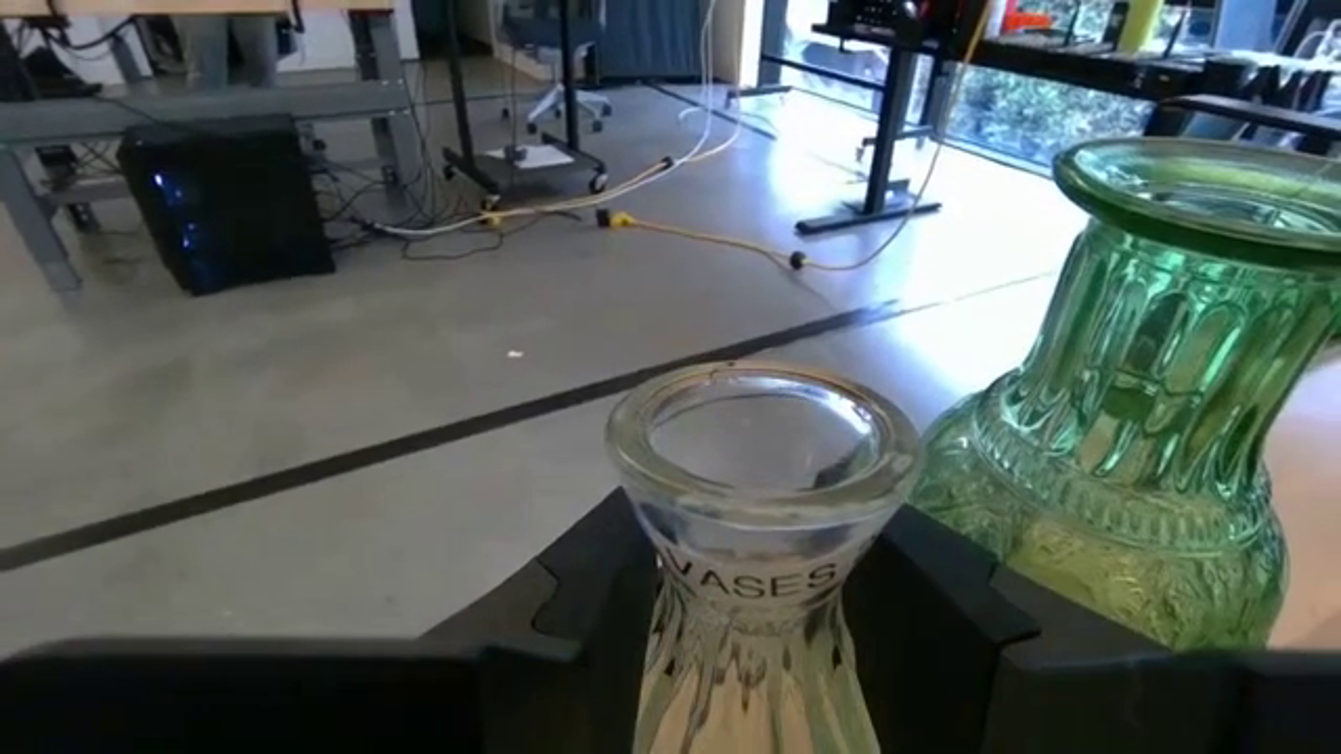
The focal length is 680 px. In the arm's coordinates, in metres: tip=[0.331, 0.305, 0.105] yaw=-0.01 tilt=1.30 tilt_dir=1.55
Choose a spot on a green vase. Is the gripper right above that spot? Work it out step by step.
Green vase: at (1096, 474)
Going straight down, the gripper lands at: (739, 502)
Error right in the image ≈ 0.057 m
Error up in the image ≈ 0.001 m
Image right, in the arm's axes = (cos(yaw), sin(yaw)) = (cos(-0.01), sin(-0.01)) = (1.000, -0.010)
Image up, in the arm's axes = (-sin(yaw), cos(yaw)) = (0.010, 1.000)
Move = error right · image right + error up · image up = 0.057 · (1.000, -0.010) + 0.001 · (0.010, 1.000) = (0.057, 0.000) m
Target = tip + move = (0.331, 0.305) + (0.057, 0.000) = (0.388, 0.305) m
Distance to move = √(0.057² + 0.000²) = 0.057 m
Lined up (within 0.02 m)? 0.057 ≥ 0.02, so no
